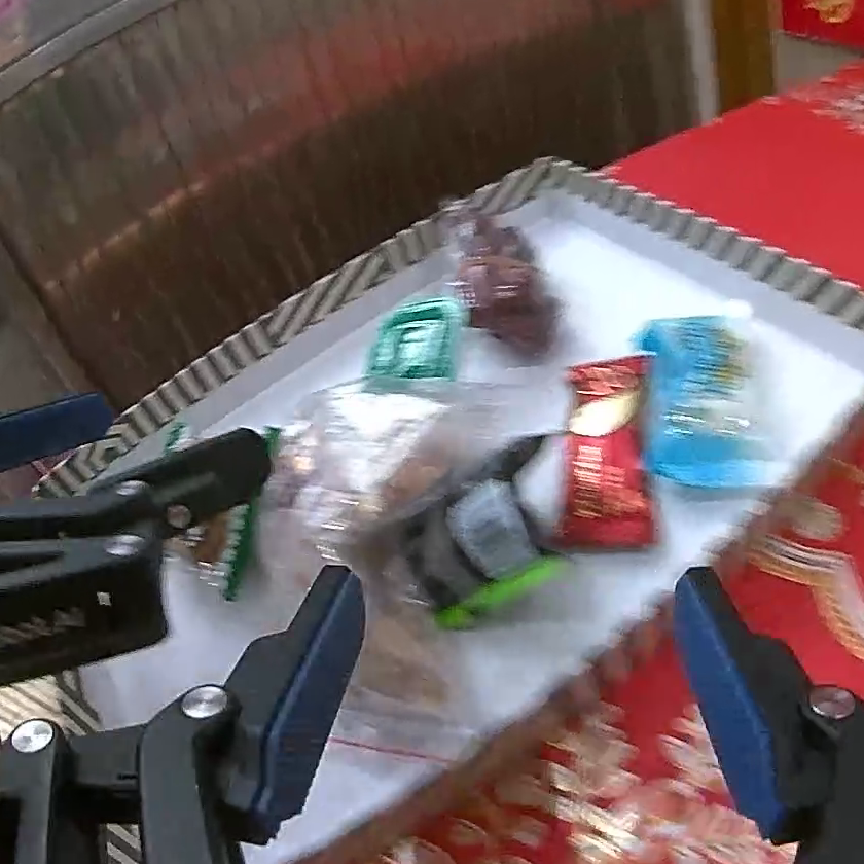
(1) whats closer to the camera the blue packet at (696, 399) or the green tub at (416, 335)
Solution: the blue packet
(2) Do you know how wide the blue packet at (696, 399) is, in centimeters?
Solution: 4.2 cm
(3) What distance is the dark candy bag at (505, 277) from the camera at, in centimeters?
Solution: 25.5 cm
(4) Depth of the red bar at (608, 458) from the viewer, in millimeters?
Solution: 216 mm
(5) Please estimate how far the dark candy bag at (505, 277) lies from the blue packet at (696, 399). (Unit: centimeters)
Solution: 9.5 cm
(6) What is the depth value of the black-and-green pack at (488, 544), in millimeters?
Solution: 182 mm
